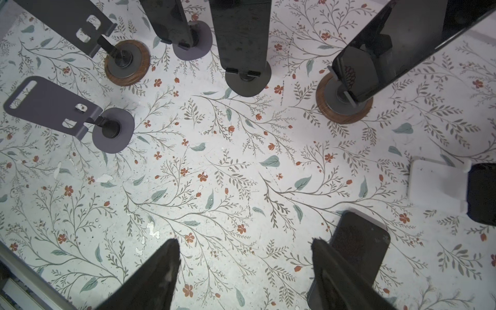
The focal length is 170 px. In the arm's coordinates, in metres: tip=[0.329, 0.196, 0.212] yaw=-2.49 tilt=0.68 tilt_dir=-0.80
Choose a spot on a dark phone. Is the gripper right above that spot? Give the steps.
Dark phone: pixel (360, 241)
Where the gripper would land: (256, 209)
Gap right in the picture ≈ 0.154 m
Gap up in the picture ≈ -0.043 m
Picture right, in the arm's axes = (cos(yaw), sin(yaw)) = (cos(-2.49), sin(-2.49)) = (-0.795, -0.606)
Picture up, in the arm's axes = (-sin(yaw), cos(yaw)) = (0.606, -0.795)
Move = gap right × picture right + gap up × picture up = 0.154 × (-0.795, -0.606) + (-0.043) × (0.606, -0.795) = (-0.148, -0.059) m
Target = tip + move = (0.329, 0.196) + (-0.148, -0.059) = (0.181, 0.137) m
Distance to move = √((-0.148)² + (-0.059)²) = 0.159 m
Lined up (within 0.02 m)? 0.159 ≥ 0.02, so no
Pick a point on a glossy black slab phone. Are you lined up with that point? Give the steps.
Glossy black slab phone: pixel (412, 27)
Where the gripper would land: (256, 209)
Gap right in the picture ≈ 0.173 m
Gap up in the picture ≈ 0.185 m
Picture right, in the arm's axes = (cos(yaw), sin(yaw)) = (cos(-2.49), sin(-2.49)) = (-0.795, -0.606)
Picture up, in the arm's axes = (-sin(yaw), cos(yaw)) = (0.606, -0.795)
Move = gap right × picture right + gap up × picture up = 0.173 × (-0.795, -0.606) + 0.185 × (0.606, -0.795) = (-0.025, -0.252) m
Target = tip + move = (0.329, 0.196) + (-0.025, -0.252) = (0.304, -0.056) m
Distance to move = √((-0.025)² + (-0.252)²) = 0.253 m
Lined up (within 0.02 m)? 0.253 ≥ 0.02, so no
